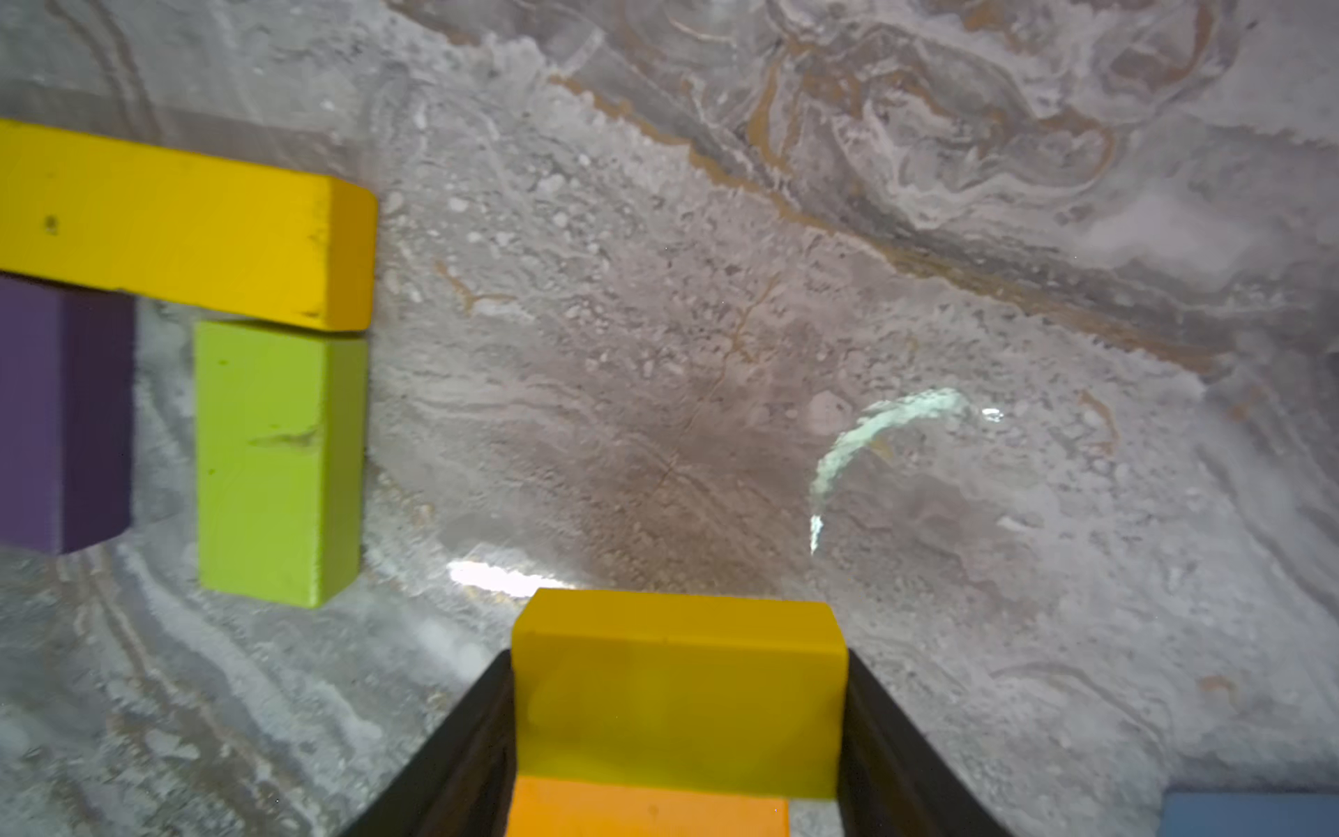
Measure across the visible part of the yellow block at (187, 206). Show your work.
Actual size ≈ 2.9 cm
Endpoints: (171, 300), (196, 154)
Size in pixels = √((196 − 171)² + (300 − 154)²) = 148 px
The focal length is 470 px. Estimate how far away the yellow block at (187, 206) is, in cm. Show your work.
Depth = focal length × actual size / size in pixels = 470 × 2.9 / 148 = 9.2 cm
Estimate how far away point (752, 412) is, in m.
0.114
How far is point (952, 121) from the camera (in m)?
0.102
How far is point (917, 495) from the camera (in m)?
0.115
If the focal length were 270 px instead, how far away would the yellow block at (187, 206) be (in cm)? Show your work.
Depth = focal length × actual size / size in pixels = 270 × 2.9 / 148 = 5.3 cm
